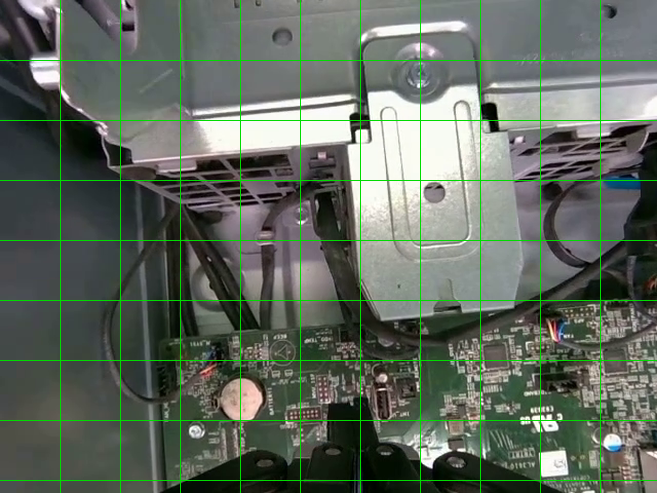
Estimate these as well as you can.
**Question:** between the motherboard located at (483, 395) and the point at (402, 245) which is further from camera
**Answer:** the motherboard located at (483, 395)

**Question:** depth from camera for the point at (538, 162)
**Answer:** roughly 16.5 centimeters

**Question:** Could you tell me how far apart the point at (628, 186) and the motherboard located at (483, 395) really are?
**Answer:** roughly 12.1 centimeters

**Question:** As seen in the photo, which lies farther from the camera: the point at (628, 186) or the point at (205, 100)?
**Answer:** the point at (628, 186)

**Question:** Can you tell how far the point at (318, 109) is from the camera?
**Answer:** roughly 12.3 centimeters

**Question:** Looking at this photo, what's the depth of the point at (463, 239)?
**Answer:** roughly 11.8 centimeters

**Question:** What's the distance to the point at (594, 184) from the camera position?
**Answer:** roughly 21.7 centimeters

